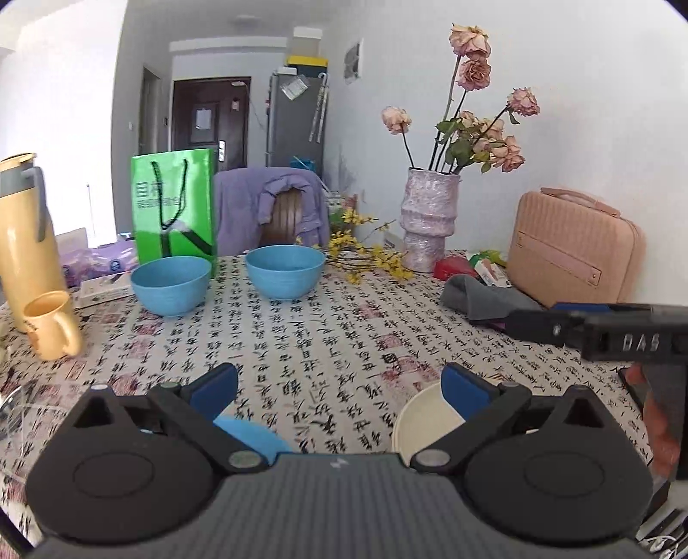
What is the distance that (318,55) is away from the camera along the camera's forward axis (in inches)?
118.52

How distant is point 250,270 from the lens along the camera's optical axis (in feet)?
1.75

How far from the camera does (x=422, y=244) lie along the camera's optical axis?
727mm

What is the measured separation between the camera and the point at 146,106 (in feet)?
9.64

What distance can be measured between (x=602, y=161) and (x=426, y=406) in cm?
71.1

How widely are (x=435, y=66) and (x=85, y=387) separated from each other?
1589 mm

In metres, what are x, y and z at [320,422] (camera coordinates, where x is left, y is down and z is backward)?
(0.021, 0.145, -0.322)

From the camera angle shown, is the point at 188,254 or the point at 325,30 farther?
the point at 325,30

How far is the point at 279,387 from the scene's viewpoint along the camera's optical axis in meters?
0.37

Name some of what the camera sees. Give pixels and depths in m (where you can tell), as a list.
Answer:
- yellow thermos [22, 241]
- yellow mug [54, 325]
- pink case [572, 250]: 0.503 m
- cream plate [426, 417]: 0.303 m
- green bag [174, 207]: 0.567 m
- blue bowl [254, 439]

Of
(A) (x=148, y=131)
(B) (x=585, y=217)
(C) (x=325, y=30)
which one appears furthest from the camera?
(A) (x=148, y=131)

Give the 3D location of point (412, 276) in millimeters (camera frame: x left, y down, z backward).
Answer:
(-162, -23, -716)

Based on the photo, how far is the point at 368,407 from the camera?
1.140 ft

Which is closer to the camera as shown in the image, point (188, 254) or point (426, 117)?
point (188, 254)

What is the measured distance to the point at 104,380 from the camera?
1.067ft

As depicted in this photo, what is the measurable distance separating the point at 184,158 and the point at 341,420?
0.54 m

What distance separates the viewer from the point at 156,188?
0.54m

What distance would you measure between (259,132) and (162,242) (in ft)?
14.35
